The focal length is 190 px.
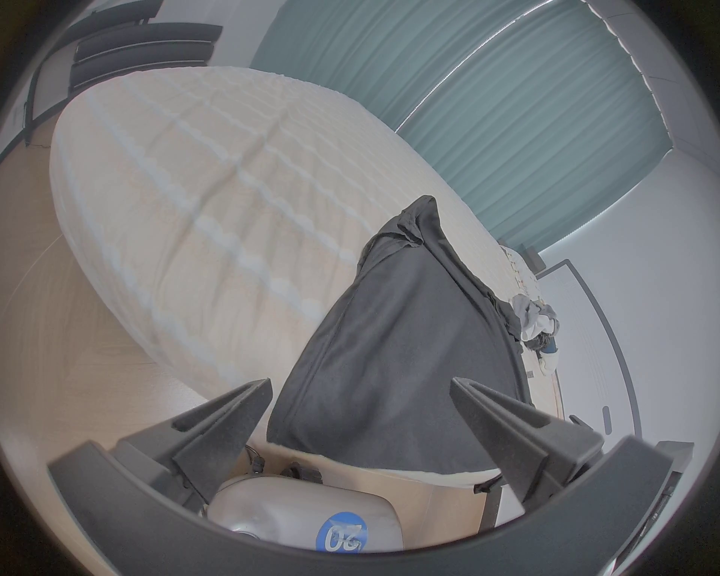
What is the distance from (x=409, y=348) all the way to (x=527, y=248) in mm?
2115

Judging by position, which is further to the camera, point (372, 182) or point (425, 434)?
point (372, 182)

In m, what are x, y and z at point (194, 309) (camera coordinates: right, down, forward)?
(-0.109, 0.014, 0.105)

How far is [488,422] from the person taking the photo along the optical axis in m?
0.055

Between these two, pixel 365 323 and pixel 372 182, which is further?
pixel 372 182

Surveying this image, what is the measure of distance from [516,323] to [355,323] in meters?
0.499

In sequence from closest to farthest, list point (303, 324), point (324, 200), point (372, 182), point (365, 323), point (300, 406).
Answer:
point (300, 406) < point (303, 324) < point (365, 323) < point (324, 200) < point (372, 182)

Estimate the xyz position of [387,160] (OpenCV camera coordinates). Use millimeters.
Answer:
(82, -365, 496)

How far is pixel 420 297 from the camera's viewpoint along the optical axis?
24.6 centimetres

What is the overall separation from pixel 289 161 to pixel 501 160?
1.723 metres

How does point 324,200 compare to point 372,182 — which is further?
point 372,182

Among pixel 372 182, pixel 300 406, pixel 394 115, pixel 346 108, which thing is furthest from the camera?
pixel 394 115

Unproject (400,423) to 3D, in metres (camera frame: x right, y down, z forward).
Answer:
(0.035, 0.117, 0.145)

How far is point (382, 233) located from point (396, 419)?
0.718 feet

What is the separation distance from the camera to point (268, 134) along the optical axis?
0.727ft

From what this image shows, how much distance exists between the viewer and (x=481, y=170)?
49.36 inches

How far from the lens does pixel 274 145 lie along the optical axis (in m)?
0.220

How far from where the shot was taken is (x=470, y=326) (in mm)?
303

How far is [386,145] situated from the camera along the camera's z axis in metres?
0.624

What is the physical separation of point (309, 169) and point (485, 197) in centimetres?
172.0

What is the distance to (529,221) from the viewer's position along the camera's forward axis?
1356 millimetres

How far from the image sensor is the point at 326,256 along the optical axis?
0.621ft

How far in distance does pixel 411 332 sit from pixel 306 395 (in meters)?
0.128
